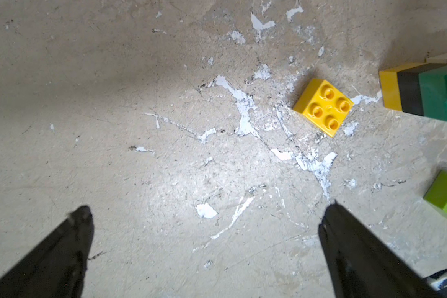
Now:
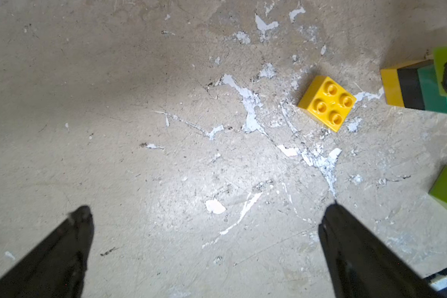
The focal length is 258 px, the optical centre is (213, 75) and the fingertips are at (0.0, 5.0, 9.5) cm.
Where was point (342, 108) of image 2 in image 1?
[338, 112]
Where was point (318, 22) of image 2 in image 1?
[317, 22]
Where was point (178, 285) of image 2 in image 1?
[167, 289]
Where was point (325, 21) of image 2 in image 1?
[324, 21]
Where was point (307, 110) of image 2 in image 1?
[303, 113]
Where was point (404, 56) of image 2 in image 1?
[404, 58]
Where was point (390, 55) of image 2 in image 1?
[389, 57]
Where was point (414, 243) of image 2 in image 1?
[407, 248]
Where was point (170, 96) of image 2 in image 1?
[161, 98]
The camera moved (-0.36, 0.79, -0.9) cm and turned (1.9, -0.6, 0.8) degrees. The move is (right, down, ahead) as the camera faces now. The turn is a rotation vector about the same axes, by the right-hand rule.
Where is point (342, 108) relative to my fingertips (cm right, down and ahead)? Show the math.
In image 1: (338, 112)
Lens distortion: small
Without the rotation = (338, 112) rotated by (-1.9, 0.6, -0.8) degrees = (343, 119)
Parallax in y = 119 − 108 = 11 px
Pixels from centre = 119 − 75 = 44 px
Depth = (focal length × move down − pixels from centre × move ahead) / parallax = (258 × 0.79 − 44 × (-0.9)) / 11 = (203.82 − (-39.6)) / 11 = 243.42 / 11 = 22.1 cm
Right of the camera ≈ 11.1 cm
Down from the camera ≈ 2.6 cm
Offset = (right, down, depth) − fingertips = (11.1, 2.6, 22.1) − (0.0, 5.0, 9.5) = (11.1, -2.4, 12.6) cm
If I closed now, would that point be between the fingertips? no
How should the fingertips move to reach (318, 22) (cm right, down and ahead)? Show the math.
In image 1: (317, 22)
Lens distortion: small
Without the rotation = (317, 22) rotated by (-1.9, 0.6, -0.8) degrees = (319, 29)
Parallax in y = 29 − 22 = 7 px, too small to triangulate
Depth by eye ≈ 23.0 cm
Right of the camera ≈ 9.4 cm
Down from the camera ≈ -4.4 cm
Offset = (right, down, depth) − fingertips = (9.4, -4.4, 23.0) − (0.0, 5.0, 9.5) = (9.4, -9.4, 13.5) cm
If I closed now, would that point be between the fingertips? no
